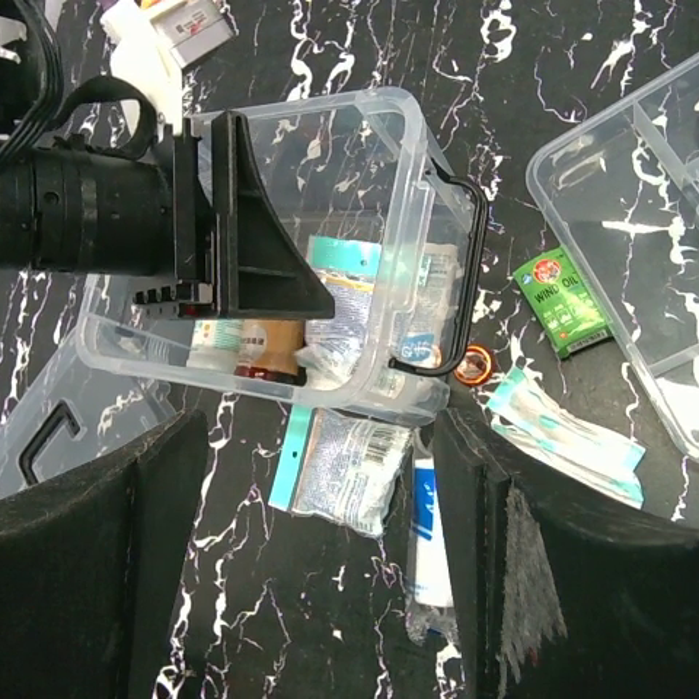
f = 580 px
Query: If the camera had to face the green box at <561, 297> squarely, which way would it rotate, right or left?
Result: right
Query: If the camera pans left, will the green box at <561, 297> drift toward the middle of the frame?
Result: no
